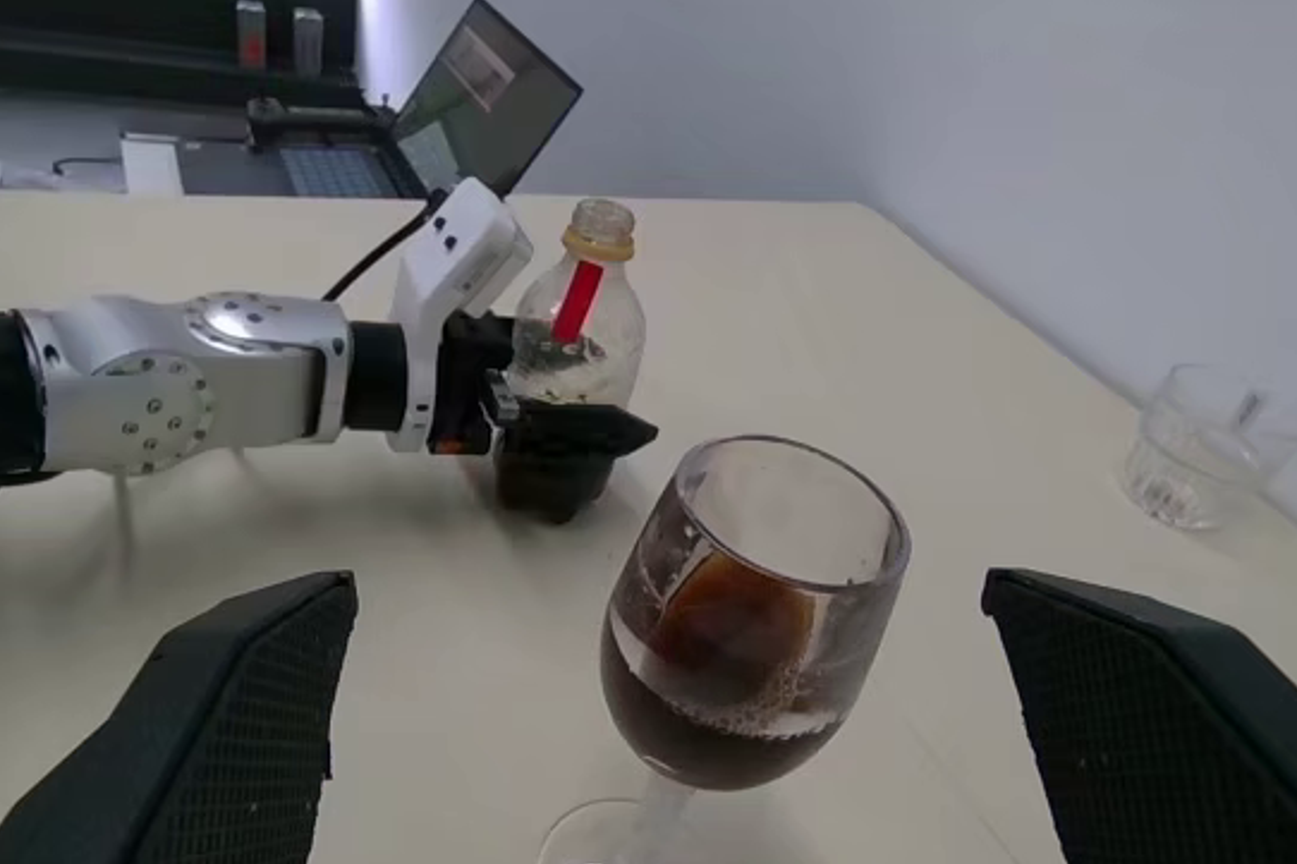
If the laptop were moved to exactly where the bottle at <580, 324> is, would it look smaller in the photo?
no
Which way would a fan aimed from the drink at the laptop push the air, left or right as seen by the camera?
left
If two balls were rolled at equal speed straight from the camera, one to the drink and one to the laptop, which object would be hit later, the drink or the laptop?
the laptop
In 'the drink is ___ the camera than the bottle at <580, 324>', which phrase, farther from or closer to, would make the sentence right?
closer to
